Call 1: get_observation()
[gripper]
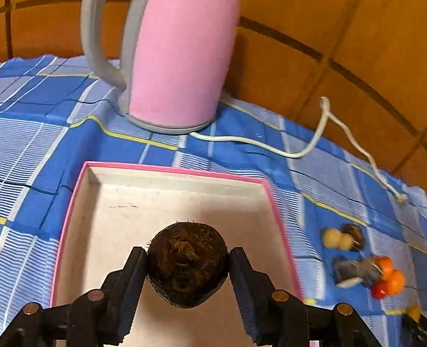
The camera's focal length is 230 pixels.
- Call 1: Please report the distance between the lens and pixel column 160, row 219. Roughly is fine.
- Looks like 204 millimetres.
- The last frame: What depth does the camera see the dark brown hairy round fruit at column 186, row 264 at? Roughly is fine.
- The dark brown hairy round fruit at column 186, row 264 sits about 97 millimetres away.
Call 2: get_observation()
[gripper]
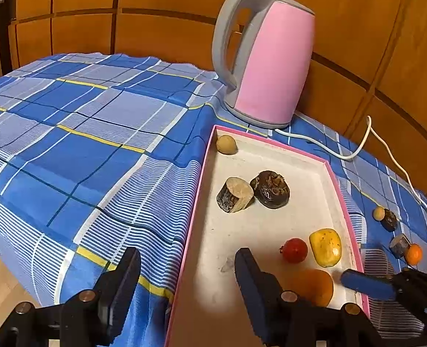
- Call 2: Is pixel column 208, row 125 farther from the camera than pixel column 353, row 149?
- no
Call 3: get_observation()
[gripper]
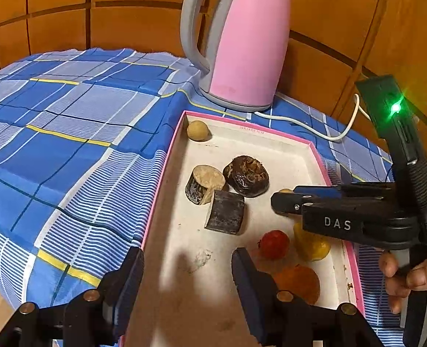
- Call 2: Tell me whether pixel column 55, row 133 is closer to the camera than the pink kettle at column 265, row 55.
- yes
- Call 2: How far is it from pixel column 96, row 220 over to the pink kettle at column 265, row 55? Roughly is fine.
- Close to 341 millimetres.
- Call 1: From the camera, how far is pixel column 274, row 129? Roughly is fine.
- Pixel column 274, row 129 sits about 404 millimetres away.
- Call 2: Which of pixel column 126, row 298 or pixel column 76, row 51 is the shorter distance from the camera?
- pixel column 126, row 298
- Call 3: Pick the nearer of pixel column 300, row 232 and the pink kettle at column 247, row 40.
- Pixel column 300, row 232 is the nearer one.
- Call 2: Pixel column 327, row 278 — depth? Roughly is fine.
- Maybe 164 millimetres.
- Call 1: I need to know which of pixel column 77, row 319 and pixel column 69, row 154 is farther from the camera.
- Pixel column 69, row 154.
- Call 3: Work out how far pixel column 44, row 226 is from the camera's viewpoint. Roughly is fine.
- Close to 157 millimetres.
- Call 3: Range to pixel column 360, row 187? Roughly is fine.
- The depth is 183 millimetres.
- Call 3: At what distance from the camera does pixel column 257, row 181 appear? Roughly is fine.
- It's roughly 230 millimetres from the lens.
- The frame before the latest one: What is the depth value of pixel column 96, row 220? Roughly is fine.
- It's about 192 millimetres away.
